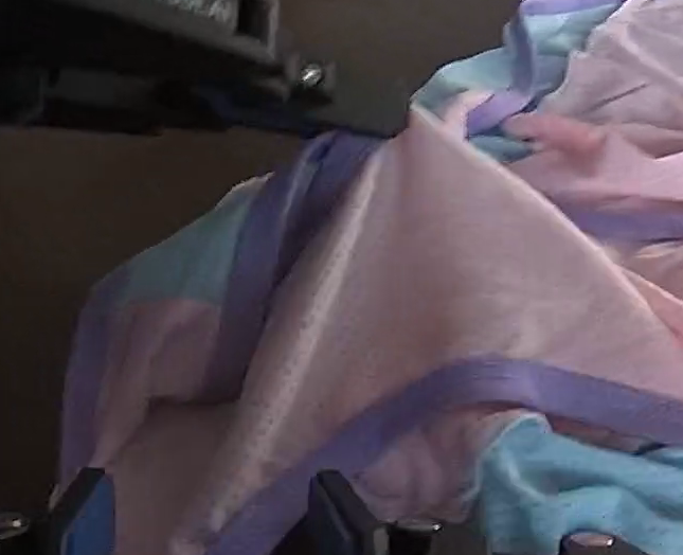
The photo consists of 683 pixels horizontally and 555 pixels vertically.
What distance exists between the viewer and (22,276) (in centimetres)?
30.8

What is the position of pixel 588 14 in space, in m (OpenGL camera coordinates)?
(0.135, 0.139, -0.391)

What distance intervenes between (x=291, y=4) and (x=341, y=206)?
0.35m

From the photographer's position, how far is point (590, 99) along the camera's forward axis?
1.051 ft

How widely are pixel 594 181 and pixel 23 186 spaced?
0.898ft

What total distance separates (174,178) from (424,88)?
118mm

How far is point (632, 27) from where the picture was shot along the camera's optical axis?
377mm

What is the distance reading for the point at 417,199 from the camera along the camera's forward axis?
0.623 ft

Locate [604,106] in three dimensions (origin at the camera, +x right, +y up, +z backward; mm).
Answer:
(110, 70, -309)

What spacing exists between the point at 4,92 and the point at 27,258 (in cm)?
19.2

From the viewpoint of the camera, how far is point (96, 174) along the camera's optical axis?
369mm

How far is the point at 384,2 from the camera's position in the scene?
473 mm

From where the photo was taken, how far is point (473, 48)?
39.4cm

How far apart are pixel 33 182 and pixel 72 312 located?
0.12 metres

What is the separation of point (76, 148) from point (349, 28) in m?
0.17

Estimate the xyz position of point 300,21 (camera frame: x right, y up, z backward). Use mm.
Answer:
(-22, 160, -475)

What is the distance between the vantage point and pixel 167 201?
1.085ft

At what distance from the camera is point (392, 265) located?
183 mm
